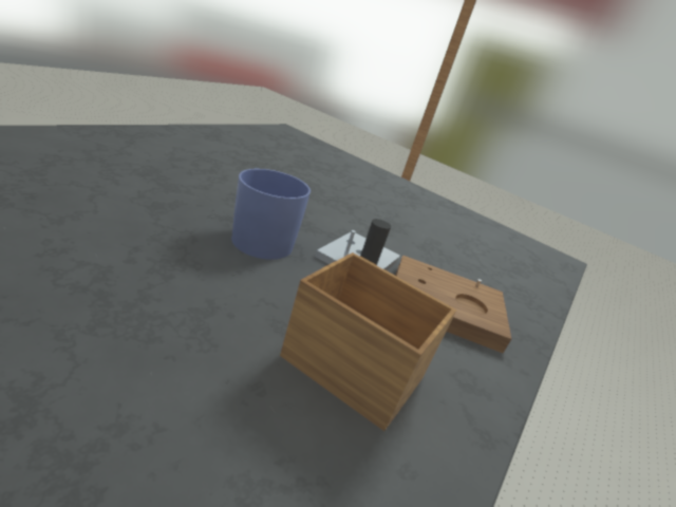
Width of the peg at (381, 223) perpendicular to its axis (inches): 1.0
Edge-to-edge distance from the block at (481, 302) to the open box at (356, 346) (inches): 2.7
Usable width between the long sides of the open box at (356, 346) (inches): 3.0
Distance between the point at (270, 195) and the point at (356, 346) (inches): 8.3
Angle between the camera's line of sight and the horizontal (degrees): 27
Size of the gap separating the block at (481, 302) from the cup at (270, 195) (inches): 5.2
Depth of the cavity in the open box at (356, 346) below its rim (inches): 3.0
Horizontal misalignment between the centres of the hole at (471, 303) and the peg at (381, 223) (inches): 5.2
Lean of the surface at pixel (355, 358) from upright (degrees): 0
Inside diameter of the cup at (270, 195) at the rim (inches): 3.2
